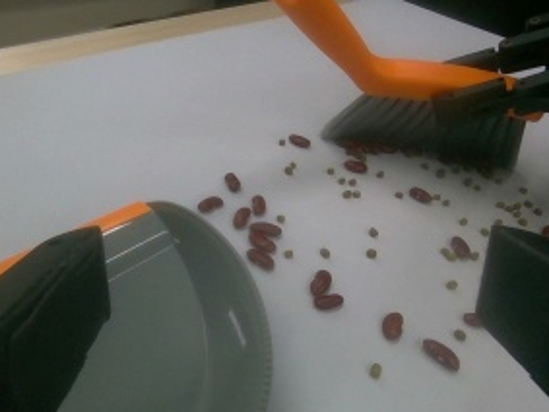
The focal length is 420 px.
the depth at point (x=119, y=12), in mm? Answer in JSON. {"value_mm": 1501}
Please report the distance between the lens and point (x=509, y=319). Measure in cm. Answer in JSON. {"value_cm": 8.4}
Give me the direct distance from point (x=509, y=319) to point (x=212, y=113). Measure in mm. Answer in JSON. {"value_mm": 277}
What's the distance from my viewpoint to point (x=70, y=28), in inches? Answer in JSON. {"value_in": 55.5}
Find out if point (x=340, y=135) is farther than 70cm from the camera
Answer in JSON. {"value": false}
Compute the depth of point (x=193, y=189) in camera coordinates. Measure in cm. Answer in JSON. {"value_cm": 25.8}
